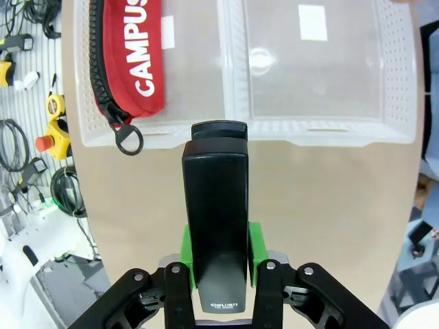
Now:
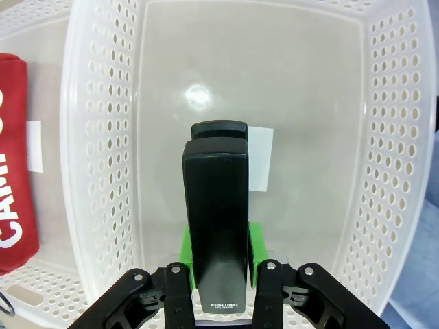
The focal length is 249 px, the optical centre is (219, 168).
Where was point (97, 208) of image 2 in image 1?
[235, 33]
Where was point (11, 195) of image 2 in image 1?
[149, 61]
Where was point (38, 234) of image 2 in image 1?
[163, 97]
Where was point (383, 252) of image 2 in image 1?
[404, 61]
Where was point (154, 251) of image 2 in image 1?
[260, 86]
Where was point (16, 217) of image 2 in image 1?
[151, 78]
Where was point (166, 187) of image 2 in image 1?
[266, 41]
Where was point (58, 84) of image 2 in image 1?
out of view
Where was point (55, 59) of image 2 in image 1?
out of view
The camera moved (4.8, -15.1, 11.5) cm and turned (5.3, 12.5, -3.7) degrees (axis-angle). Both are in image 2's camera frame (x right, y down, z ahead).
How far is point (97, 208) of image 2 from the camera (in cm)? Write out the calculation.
Match in image 1: (235, 33)
Lens distortion: too large to triangulate
Estimated depth ~ 14.3 cm
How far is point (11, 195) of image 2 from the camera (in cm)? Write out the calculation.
Match in image 1: (149, 61)
Lens distortion: too large to triangulate
Estimated depth ~ 17.6 cm
